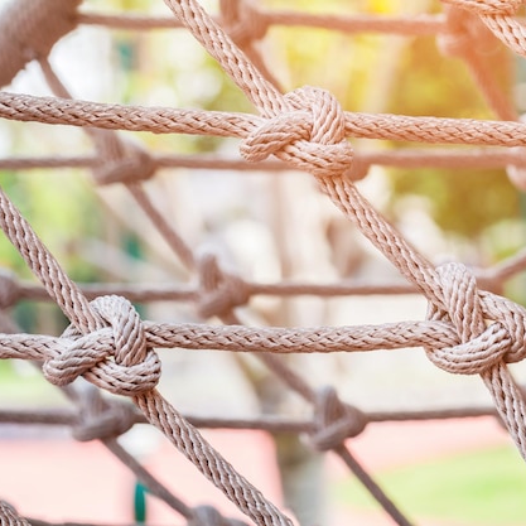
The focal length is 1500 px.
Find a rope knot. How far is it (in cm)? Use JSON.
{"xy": [109, 352], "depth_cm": 82.2}
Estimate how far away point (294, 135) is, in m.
0.826
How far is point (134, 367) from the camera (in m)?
0.822
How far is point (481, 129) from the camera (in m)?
0.830
